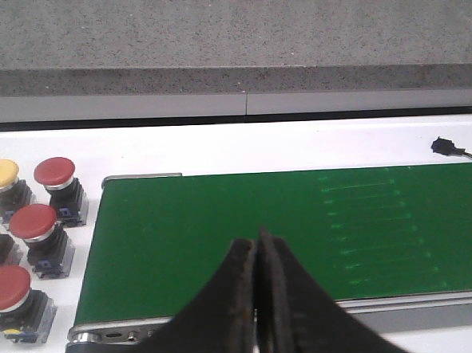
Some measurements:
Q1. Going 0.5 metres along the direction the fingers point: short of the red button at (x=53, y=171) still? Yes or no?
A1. no

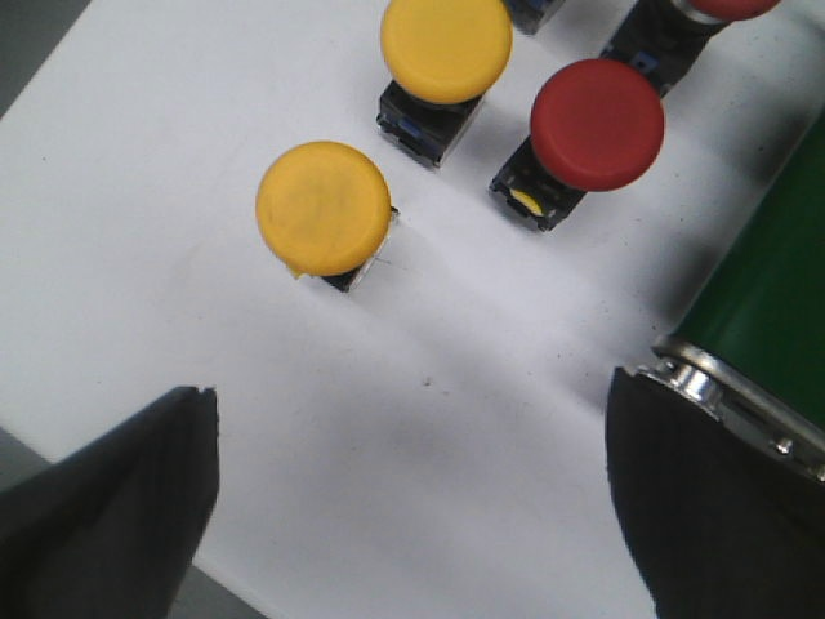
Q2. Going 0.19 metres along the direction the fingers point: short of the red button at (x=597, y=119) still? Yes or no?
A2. no

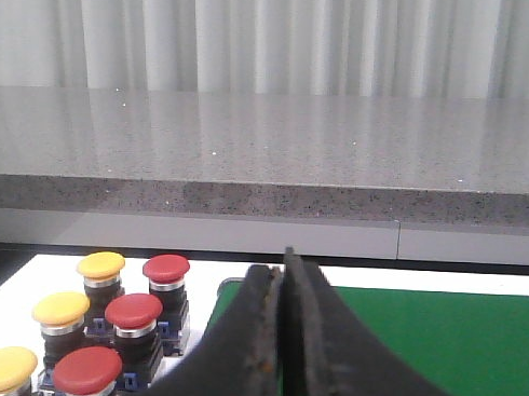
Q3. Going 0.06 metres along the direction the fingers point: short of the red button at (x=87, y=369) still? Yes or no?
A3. yes

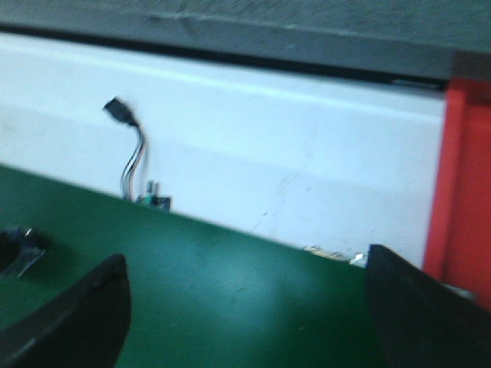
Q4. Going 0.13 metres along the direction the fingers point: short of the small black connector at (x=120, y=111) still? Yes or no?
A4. yes

